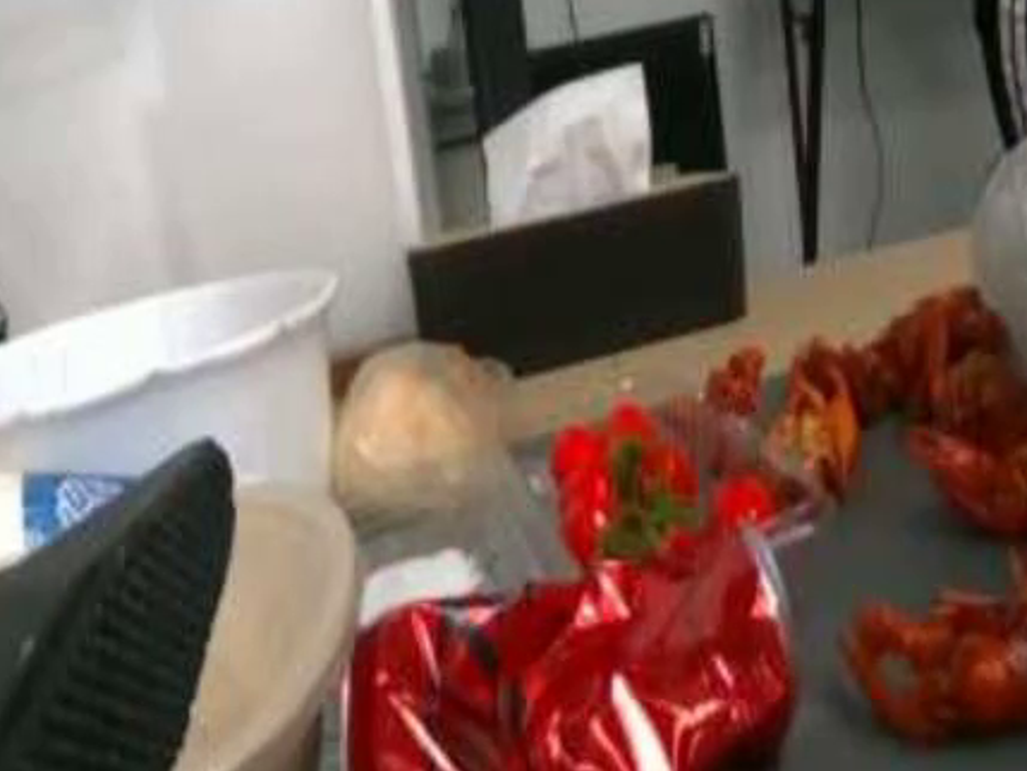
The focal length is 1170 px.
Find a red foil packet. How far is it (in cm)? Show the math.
Pixel: (556, 709)
Opposite edges: (345, 755), (788, 654)
Span in pixels = √((788 - 345)² + (755 - 654)²) = 454 px
True span ≈ 12.5 cm
Depth = focal length × true span / span in pixels = 1170 × 12.5 / 454 = 32.2 cm
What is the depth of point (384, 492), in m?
0.567
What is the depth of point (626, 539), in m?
0.458
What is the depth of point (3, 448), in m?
0.474
